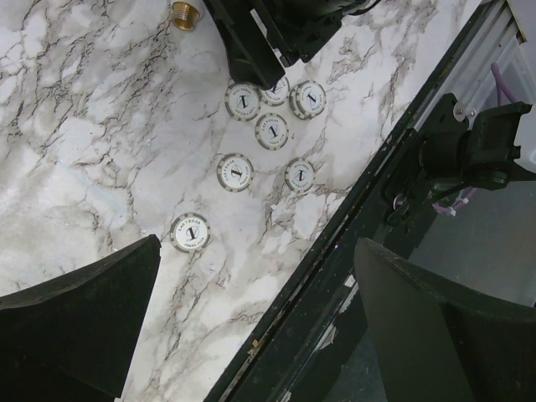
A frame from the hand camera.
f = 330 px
- How far should the end effector advance along its axis to be level with the small brass fitting @ [185, 14]?
- approx. 23.0 cm
- Left or right of the claw is the small brass fitting @ [185, 14]?
- left
